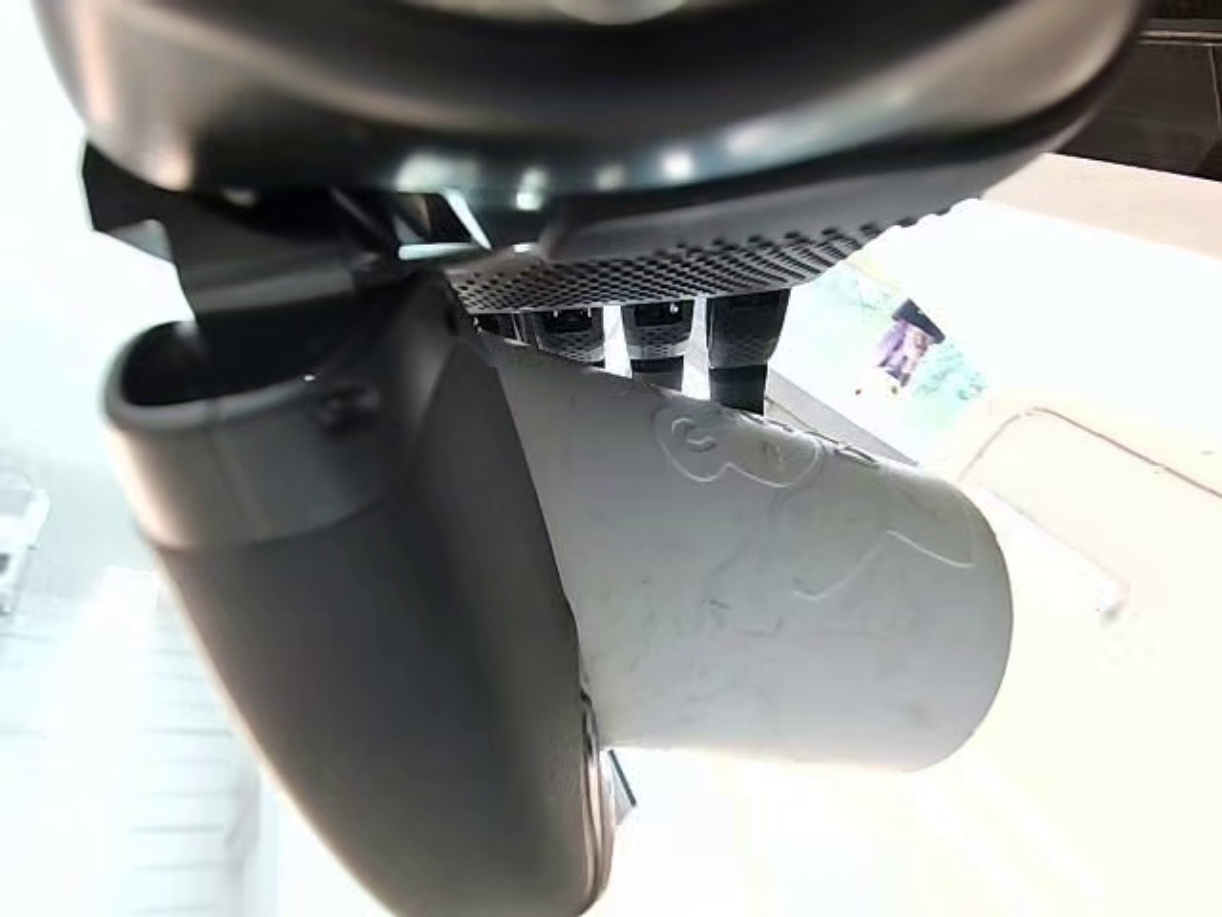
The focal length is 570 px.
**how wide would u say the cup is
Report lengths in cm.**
approximately 4.8 centimetres

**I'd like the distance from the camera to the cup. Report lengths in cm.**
approximately 7.7 centimetres

